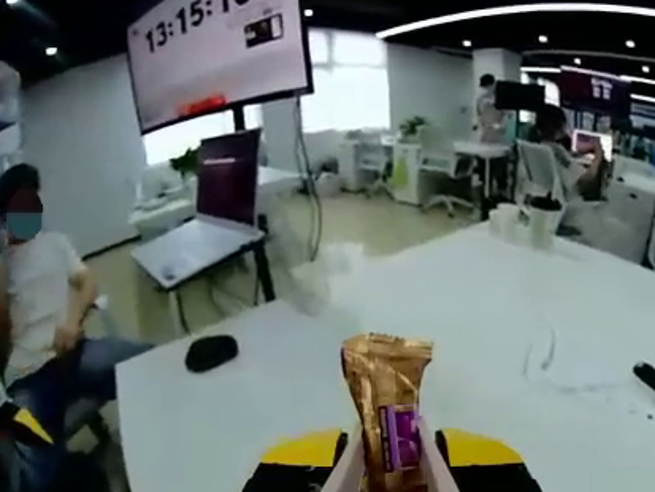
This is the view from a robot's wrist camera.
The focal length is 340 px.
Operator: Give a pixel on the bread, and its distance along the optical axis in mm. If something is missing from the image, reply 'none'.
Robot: none
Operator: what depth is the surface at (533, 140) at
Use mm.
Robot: Approximately 1667 millimetres
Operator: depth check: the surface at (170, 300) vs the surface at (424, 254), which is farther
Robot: The surface at (170, 300)
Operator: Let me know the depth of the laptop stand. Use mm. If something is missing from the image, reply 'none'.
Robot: Approximately 747 millimetres
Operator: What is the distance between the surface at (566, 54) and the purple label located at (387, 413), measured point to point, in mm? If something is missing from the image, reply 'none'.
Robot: Approximately 6712 millimetres
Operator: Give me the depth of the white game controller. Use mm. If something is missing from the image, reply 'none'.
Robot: none
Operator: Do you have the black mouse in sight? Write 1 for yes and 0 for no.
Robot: 1
